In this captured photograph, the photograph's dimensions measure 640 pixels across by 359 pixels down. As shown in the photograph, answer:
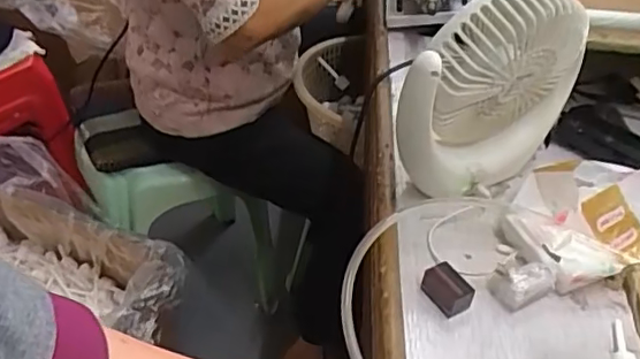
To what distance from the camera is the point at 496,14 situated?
54.0cm

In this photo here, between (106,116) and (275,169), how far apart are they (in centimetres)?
35.9

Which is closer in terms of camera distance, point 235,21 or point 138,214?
point 235,21

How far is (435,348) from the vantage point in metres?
0.517

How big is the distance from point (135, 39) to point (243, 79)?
0.181m

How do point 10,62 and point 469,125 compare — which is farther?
point 10,62

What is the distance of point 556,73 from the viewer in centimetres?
60.2

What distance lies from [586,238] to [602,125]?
24.7cm

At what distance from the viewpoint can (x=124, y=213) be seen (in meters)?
1.130

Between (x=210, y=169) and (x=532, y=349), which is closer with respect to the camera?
(x=532, y=349)

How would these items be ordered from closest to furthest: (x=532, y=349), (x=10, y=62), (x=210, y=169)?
1. (x=532, y=349)
2. (x=210, y=169)
3. (x=10, y=62)

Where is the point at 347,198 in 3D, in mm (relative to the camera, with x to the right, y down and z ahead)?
(40, 28, 966)

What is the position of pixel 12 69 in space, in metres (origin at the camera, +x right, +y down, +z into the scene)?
(-0.597, -0.213, 1.256)

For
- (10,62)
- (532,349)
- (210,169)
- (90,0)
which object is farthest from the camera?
(90,0)

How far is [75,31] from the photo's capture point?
4.680 feet

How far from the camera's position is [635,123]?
79.4 cm

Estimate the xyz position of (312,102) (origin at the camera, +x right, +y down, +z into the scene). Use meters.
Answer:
(-0.012, -0.124, 1.053)

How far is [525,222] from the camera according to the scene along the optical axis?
0.582 meters

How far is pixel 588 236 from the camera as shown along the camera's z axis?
56.5 cm

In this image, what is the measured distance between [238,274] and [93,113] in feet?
1.639

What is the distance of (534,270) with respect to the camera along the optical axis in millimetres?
547

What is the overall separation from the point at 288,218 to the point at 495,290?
86.5cm

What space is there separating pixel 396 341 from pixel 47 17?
3.957 feet
